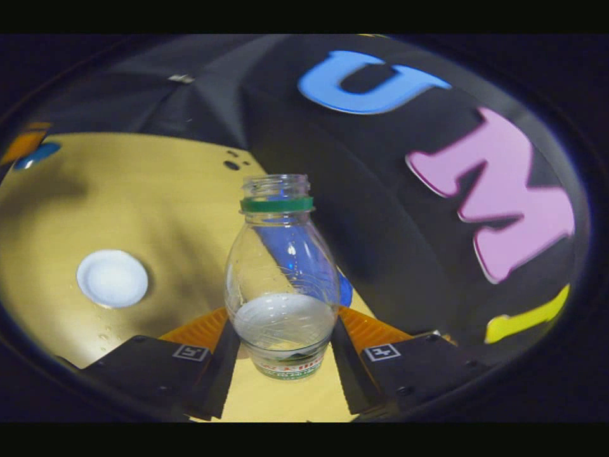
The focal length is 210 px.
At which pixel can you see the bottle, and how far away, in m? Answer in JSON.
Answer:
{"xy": [282, 279], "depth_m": 0.089}

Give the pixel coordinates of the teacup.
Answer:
[112,278]

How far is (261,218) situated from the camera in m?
0.090

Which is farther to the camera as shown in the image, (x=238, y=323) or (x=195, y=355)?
(x=238, y=323)

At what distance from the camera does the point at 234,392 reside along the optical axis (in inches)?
5.97

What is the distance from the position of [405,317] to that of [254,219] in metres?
0.461

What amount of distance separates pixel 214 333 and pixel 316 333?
0.054 metres

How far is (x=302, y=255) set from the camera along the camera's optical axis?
9.2 centimetres

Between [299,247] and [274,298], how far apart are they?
2.9cm

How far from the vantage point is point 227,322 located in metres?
0.106

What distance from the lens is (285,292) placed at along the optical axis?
0.290 ft

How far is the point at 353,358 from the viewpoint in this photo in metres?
0.074

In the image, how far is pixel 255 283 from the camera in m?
0.088

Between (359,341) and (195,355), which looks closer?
(195,355)

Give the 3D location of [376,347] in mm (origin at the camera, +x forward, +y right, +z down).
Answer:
(75, 34, 58)

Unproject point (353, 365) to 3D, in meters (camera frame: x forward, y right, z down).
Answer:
(0.071, 0.024, 0.067)

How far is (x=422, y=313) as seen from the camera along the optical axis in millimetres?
370

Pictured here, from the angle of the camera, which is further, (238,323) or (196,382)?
(238,323)
